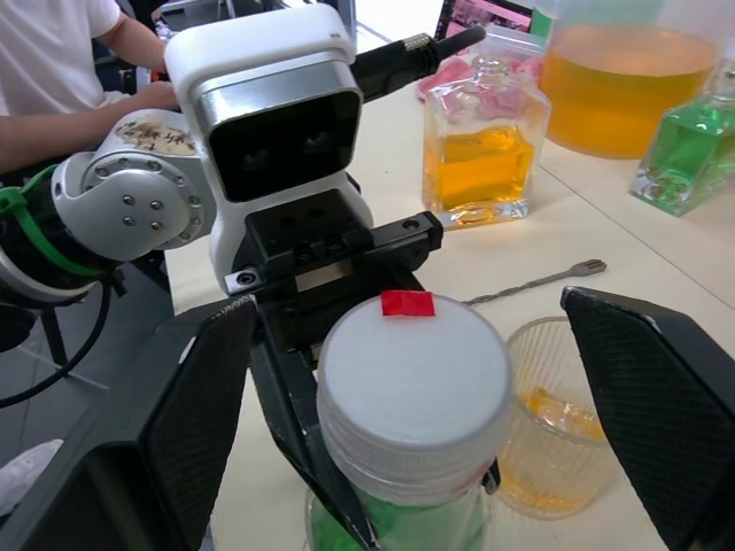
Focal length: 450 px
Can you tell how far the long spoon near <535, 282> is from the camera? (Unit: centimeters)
~37.2 centimeters
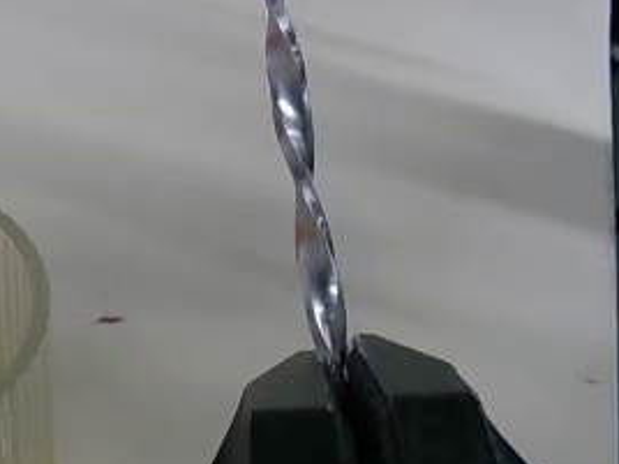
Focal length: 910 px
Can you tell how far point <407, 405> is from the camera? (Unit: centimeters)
~7.4 centimeters
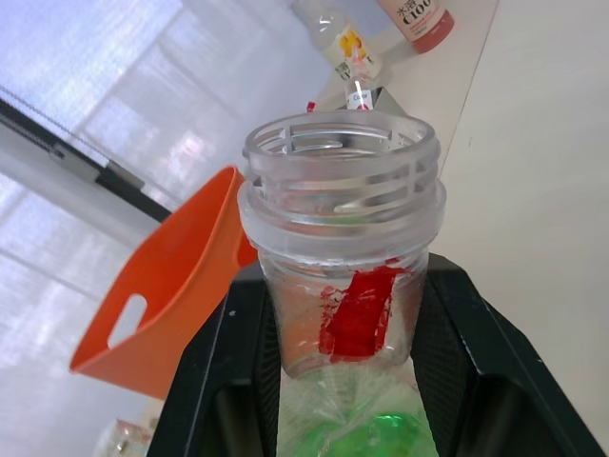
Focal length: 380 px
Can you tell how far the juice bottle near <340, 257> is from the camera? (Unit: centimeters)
~6.3 centimeters
